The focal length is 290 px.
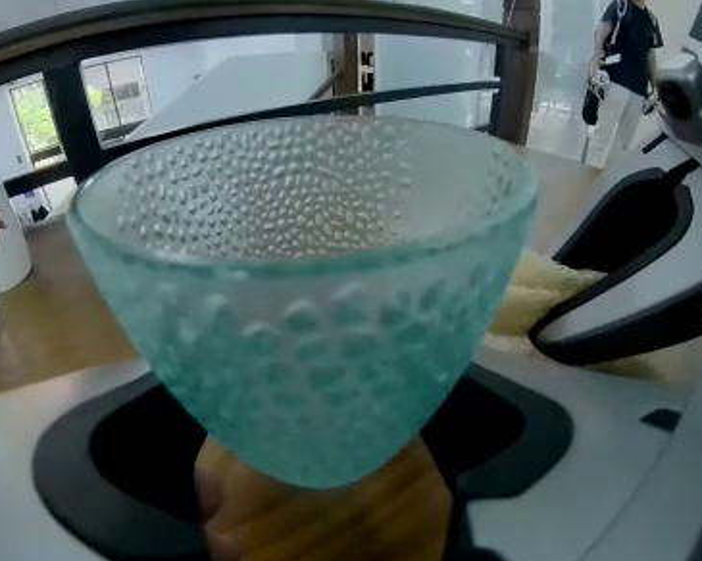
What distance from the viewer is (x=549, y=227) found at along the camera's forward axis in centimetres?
27.1

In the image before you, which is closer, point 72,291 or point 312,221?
point 312,221

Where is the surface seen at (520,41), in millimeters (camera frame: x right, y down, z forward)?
(819, -1006, 957)

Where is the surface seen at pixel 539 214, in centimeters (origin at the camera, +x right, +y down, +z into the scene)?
(20.8, -6.3, 29.2)

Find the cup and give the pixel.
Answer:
(310, 283)

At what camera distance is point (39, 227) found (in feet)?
0.844

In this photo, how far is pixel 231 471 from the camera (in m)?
0.117

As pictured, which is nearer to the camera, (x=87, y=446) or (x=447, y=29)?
(x=87, y=446)

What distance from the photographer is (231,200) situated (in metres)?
0.106

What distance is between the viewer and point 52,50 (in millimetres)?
188

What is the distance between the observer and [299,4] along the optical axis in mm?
372

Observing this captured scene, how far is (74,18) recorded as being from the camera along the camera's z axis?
0.591 feet

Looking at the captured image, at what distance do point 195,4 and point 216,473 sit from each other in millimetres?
559

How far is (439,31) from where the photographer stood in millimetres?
638

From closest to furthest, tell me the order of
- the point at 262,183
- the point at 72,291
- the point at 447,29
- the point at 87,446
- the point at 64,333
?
1. the point at 87,446
2. the point at 262,183
3. the point at 64,333
4. the point at 72,291
5. the point at 447,29

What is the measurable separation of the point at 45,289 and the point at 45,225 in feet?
0.576

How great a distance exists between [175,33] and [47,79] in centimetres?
21.5

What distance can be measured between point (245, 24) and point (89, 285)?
47.6 cm
